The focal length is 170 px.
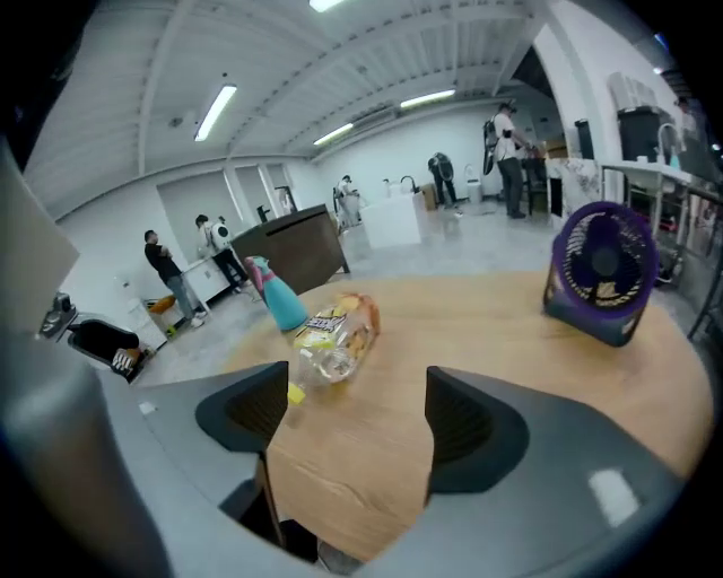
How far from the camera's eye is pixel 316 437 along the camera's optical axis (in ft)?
0.55

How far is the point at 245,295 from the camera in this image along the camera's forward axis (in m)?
2.38

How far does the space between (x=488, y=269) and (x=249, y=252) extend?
1.75 meters

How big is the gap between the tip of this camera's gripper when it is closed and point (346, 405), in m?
0.14

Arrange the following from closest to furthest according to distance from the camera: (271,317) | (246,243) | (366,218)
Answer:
1. (271,317)
2. (246,243)
3. (366,218)

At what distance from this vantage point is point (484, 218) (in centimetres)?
221.7

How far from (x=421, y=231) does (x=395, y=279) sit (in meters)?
1.91

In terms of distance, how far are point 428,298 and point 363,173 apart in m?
5.64

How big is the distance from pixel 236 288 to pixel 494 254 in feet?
12.05

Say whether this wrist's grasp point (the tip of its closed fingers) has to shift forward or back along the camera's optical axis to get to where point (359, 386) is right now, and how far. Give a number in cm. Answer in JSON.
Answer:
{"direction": "forward", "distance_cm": 11.3}

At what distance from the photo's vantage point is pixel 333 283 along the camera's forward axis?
561 millimetres

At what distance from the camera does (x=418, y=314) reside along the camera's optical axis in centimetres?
31.3

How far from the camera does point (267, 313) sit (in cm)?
161.4

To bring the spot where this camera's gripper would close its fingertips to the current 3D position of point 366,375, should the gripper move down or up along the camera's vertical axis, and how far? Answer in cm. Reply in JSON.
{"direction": "down", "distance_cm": 8.1}

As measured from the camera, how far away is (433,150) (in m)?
3.63

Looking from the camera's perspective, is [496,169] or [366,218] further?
[496,169]

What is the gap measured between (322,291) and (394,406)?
0.41 meters

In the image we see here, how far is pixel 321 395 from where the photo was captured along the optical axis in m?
0.22

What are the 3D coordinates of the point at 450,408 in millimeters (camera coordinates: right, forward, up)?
(41, 61, -55)

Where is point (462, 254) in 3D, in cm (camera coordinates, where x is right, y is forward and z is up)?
(96.2, 142.1, 28.0)

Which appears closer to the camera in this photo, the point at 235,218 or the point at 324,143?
the point at 235,218

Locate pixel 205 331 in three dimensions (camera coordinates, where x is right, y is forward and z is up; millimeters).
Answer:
(-1977, 1711, -601)

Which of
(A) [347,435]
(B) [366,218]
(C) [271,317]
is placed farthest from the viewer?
(B) [366,218]

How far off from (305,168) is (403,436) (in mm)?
6395

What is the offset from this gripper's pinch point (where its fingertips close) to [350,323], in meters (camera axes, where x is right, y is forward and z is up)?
(-0.004, 0.136, -0.003)

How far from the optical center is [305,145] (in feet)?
12.69
